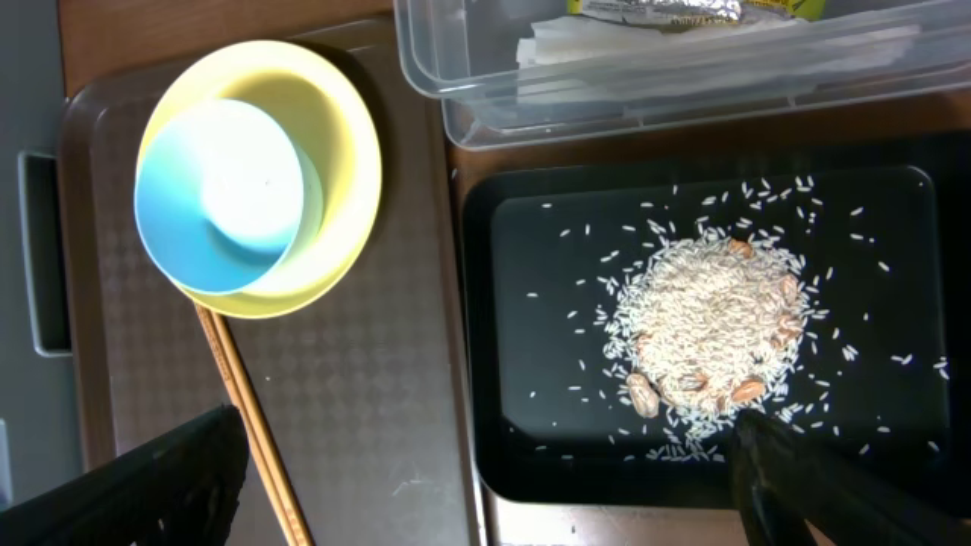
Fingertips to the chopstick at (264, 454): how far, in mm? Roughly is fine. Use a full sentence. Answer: The chopstick at (264, 454) lies roughly 308 millimetres from the fingertips.
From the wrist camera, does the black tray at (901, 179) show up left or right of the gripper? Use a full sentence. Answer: From the hand's current position, the black tray at (901, 179) is to the right.
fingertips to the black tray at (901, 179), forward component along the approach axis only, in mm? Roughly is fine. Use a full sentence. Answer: For the fingertips to be even with the black tray at (901, 179), the arm must advance 196 millimetres.
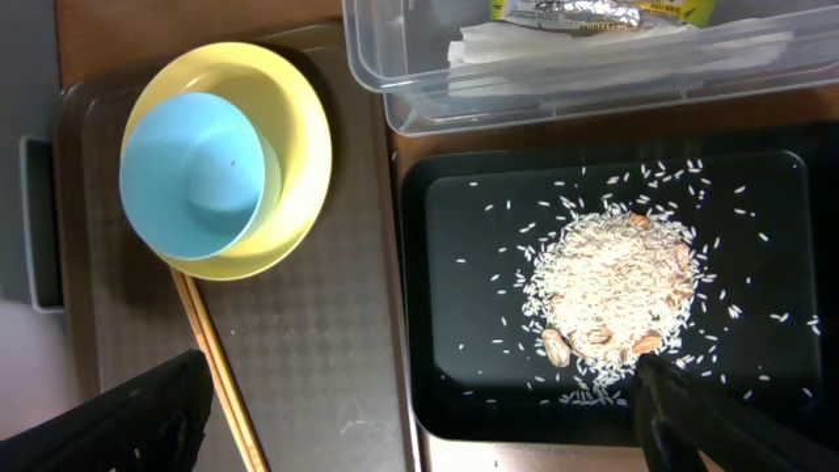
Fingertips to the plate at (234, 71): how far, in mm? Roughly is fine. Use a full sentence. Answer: The plate at (234, 71) lies roughly 331 millimetres from the fingertips.
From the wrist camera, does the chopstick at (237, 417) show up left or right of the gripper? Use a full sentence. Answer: From the hand's current position, the chopstick at (237, 417) is to the left.
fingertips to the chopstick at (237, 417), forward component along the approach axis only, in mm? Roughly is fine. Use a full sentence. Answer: For the fingertips to be even with the chopstick at (237, 417), the arm must advance 179 millimetres.
